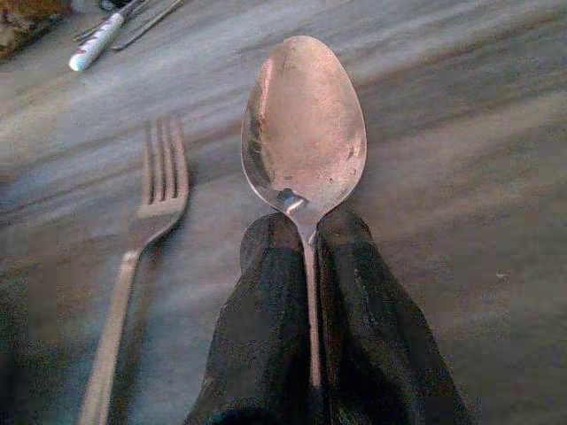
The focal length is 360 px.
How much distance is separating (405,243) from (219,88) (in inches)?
5.05

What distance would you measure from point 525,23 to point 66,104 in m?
0.260

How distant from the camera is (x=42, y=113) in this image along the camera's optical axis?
0.810 feet

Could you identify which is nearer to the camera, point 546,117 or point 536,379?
point 536,379

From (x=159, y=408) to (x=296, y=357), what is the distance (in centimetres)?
4.8

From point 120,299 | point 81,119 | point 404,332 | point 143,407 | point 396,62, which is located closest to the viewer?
point 404,332

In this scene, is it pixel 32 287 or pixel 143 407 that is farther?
pixel 32 287

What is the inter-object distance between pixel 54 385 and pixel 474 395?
106mm

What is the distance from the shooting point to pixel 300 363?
2.43 inches

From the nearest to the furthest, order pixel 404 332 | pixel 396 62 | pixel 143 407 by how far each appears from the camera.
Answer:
1. pixel 404 332
2. pixel 143 407
3. pixel 396 62

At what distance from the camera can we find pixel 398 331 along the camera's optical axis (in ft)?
0.199

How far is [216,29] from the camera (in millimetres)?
238

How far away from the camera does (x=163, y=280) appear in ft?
0.366

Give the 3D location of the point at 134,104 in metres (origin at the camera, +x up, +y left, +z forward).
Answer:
(0.059, 0.085, 0.204)

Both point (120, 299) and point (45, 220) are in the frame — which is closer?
point (120, 299)

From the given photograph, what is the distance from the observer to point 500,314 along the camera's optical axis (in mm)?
80

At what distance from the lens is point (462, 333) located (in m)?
0.079

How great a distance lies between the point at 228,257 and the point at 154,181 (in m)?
0.057

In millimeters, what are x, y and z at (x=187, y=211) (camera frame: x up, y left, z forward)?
(-1, 34, 128)

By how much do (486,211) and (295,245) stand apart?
53 mm

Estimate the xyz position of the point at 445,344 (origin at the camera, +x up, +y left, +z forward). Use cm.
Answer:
(-3.0, -3.6, 7.9)

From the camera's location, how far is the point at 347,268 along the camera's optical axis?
0.071m

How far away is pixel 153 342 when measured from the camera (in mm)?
98
